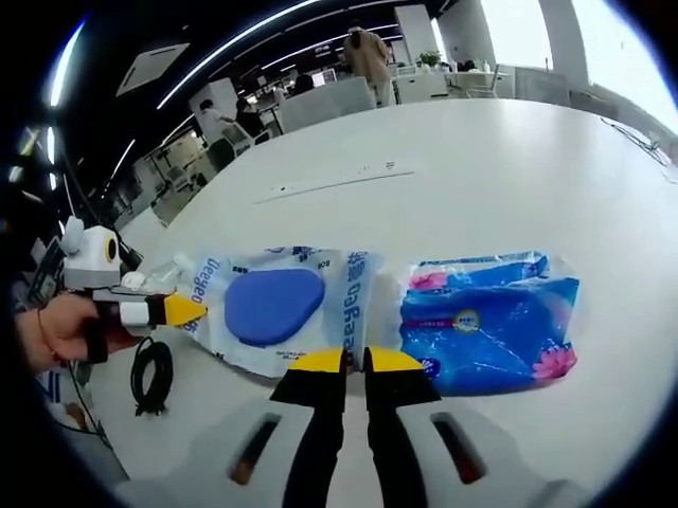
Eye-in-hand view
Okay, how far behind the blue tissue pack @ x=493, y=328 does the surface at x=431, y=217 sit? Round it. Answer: 11 centimetres
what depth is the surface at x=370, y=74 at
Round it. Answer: 183 centimetres
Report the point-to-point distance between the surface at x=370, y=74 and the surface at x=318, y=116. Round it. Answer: 155 centimetres
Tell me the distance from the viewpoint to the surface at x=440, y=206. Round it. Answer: 24 centimetres
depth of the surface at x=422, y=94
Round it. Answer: 225 centimetres
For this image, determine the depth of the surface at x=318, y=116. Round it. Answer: 91 centimetres
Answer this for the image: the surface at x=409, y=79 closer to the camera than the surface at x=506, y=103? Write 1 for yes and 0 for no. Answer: 0
